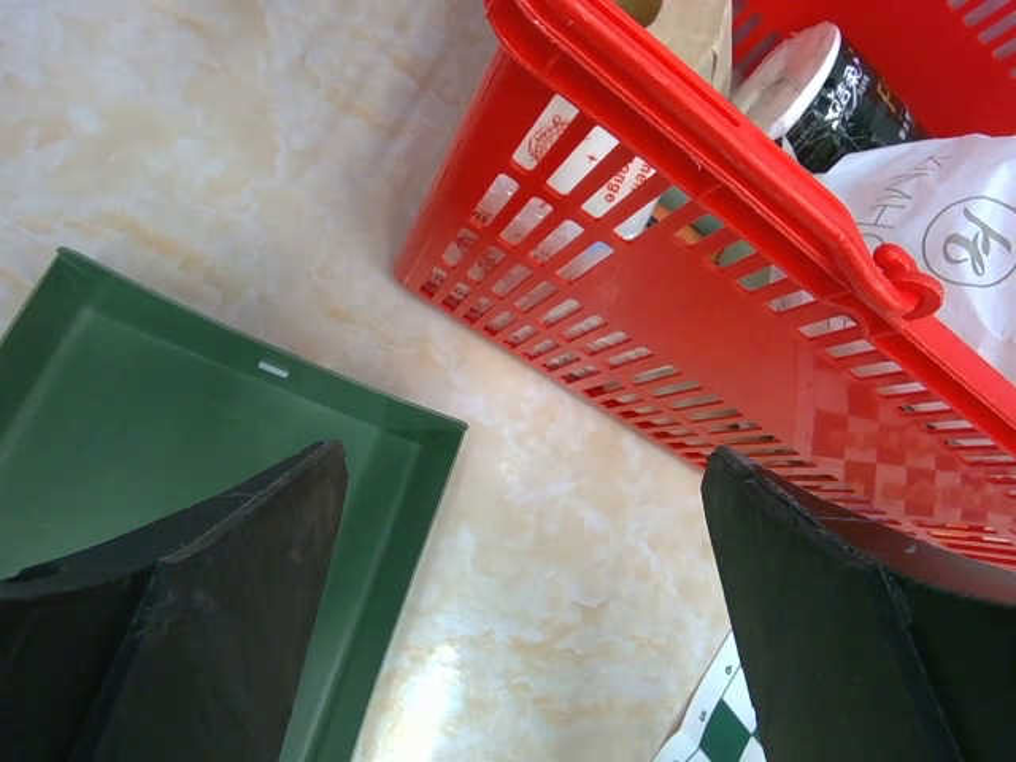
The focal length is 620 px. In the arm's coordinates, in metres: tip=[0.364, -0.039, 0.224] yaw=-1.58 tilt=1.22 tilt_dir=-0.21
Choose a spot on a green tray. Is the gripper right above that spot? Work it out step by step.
Green tray: pixel (143, 408)
Where the gripper would land: (330, 520)
Offset right in the image ≈ -0.093 m
Offset up in the image ≈ 0.047 m
Image right, in the arm's axes = (cos(yaw), sin(yaw)) = (cos(-1.58), sin(-1.58)) = (-0.009, -1.000)
Image up, in the arm's axes = (-sin(yaw), cos(yaw)) = (1.000, -0.009)
Move = offset right × image right + offset up × image up = -0.093 × (-0.009, -1.000) + 0.047 × (1.000, -0.009) = (0.048, 0.093) m
Goal = tip + move = (0.364, -0.039) + (0.048, 0.093) = (0.412, 0.054) m
Length of the move = √(0.048² + 0.093²) = 0.105 m
Lined up (within 0.02 m)? 0.105 ≥ 0.02, so no
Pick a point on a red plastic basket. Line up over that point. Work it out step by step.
Red plastic basket: pixel (845, 389)
Where the gripper would land: (330, 520)
Offset right in the image ≈ 0.169 m
Offset up in the image ≈ 0.049 m
Image right, in the arm's axes = (cos(yaw), sin(yaw)) = (cos(-1.58), sin(-1.58)) = (-0.009, -1.000)
Image up, in the arm's axes = (-sin(yaw), cos(yaw)) = (1.000, -0.009)
Move = offset right × image right + offset up × image up = 0.169 × (-0.009, -1.000) + 0.049 × (1.000, -0.009) = (0.047, -0.169) m
Goal = tip + move = (0.364, -0.039) + (0.047, -0.169) = (0.411, -0.208) m
Length of the move = √(0.047² + (-0.169)²) = 0.175 m
Lined up already (within 0.02 m)? 0.175 ≥ 0.02, so no
